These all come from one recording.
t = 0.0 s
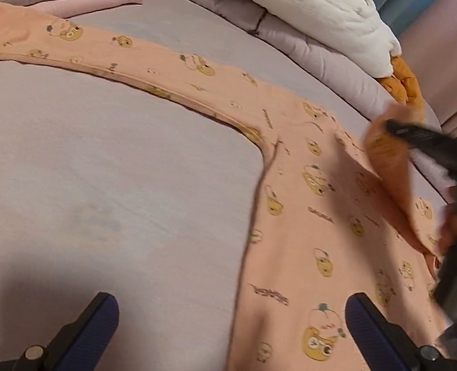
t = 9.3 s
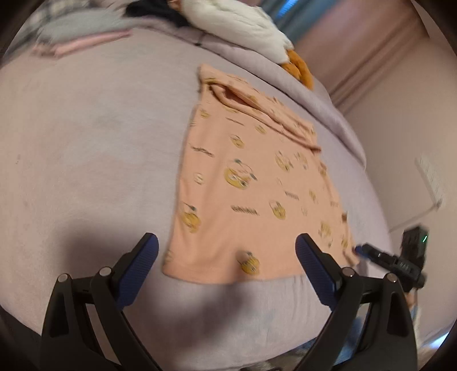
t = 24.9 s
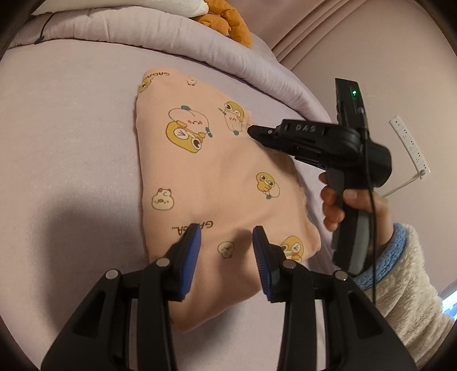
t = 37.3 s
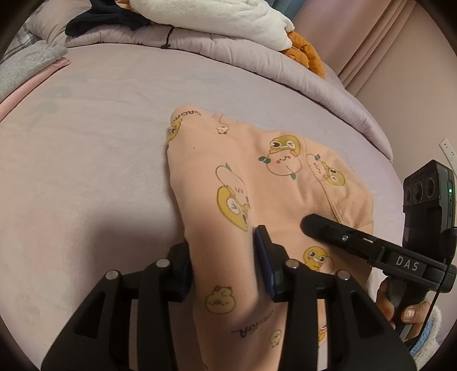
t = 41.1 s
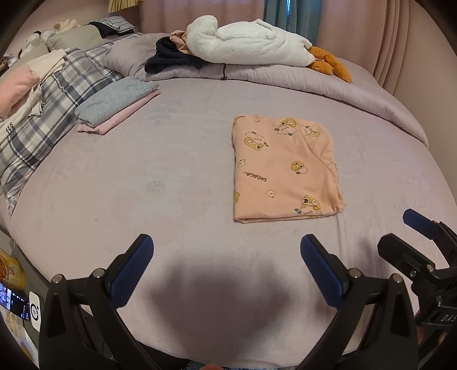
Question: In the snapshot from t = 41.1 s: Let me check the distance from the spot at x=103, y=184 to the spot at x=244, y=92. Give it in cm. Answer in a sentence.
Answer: My estimate is 46.9 centimeters.

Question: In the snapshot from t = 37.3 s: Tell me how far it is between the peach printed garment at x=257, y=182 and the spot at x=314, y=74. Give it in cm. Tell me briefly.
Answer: Straight line: 50.1 centimeters.

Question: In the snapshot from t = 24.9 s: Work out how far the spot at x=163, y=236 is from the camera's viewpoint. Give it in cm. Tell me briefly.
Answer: Somewhere near 9.6 centimeters.

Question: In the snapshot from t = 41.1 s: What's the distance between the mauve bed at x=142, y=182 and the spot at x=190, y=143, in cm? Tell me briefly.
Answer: About 12.1 centimeters, straight-line.

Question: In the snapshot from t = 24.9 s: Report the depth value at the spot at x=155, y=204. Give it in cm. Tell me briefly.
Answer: Somewhere near 10.1 centimeters.

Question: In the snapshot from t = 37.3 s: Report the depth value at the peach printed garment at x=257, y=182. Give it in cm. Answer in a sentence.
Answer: The peach printed garment at x=257, y=182 sits about 13.6 centimeters away.

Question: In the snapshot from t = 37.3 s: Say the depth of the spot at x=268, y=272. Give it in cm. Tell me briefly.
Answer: About 7.1 centimeters.

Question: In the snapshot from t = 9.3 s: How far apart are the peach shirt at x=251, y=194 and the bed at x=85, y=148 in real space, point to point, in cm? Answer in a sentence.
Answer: I'd say 18.8 centimeters.

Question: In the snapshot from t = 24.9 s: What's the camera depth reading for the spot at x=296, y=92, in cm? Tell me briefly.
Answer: Roughly 43.4 centimeters from the viewpoint.

